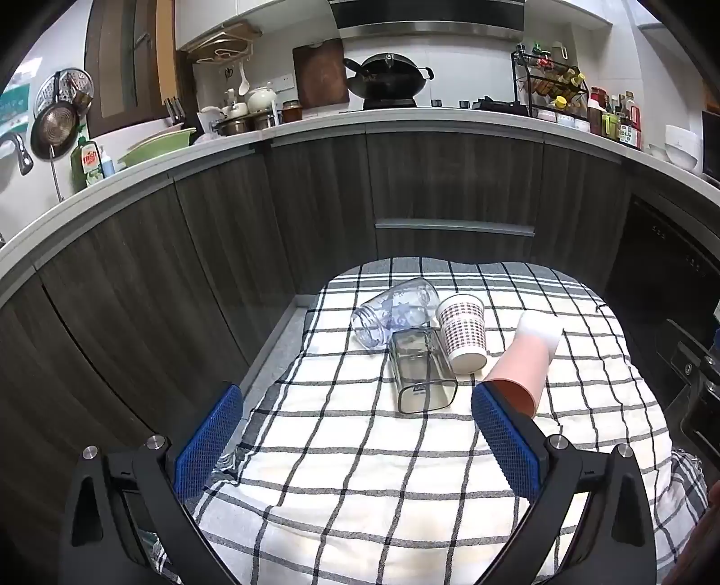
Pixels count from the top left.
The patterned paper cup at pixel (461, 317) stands 6 cm high.
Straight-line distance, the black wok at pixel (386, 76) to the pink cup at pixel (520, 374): 102 cm.
